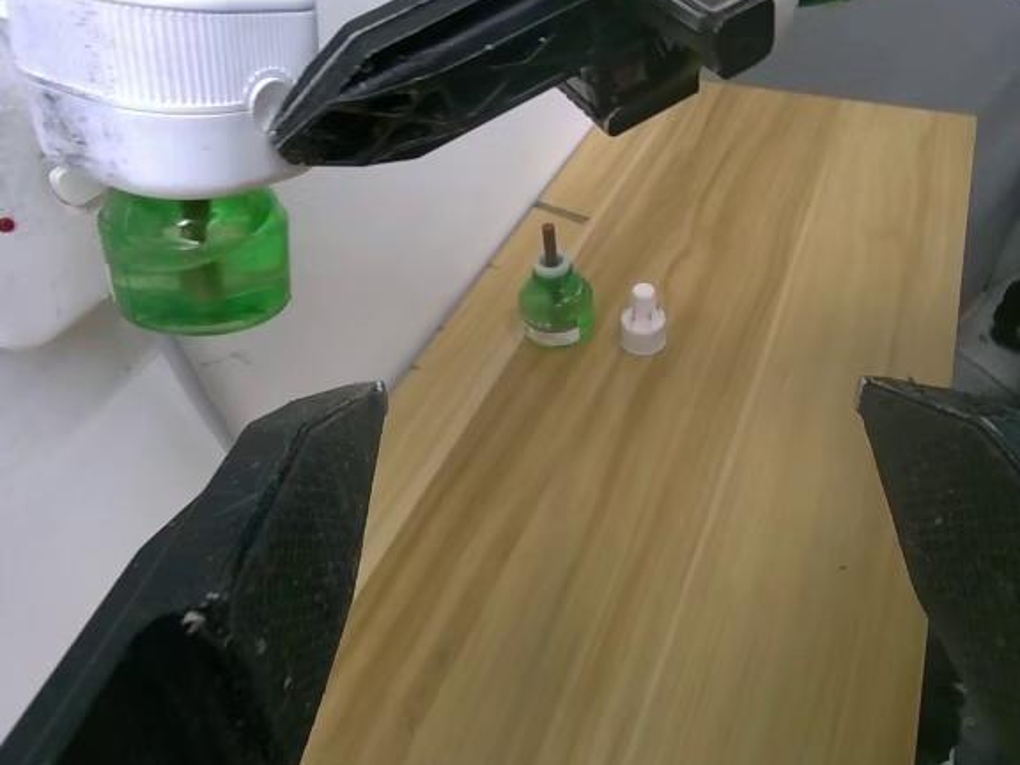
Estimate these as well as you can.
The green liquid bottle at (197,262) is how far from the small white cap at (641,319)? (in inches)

11.1 in.

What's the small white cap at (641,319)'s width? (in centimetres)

2.6 cm.

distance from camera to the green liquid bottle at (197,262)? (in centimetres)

15.9 cm.

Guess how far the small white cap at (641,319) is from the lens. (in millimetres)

410 mm.

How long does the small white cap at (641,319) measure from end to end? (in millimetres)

44 mm.

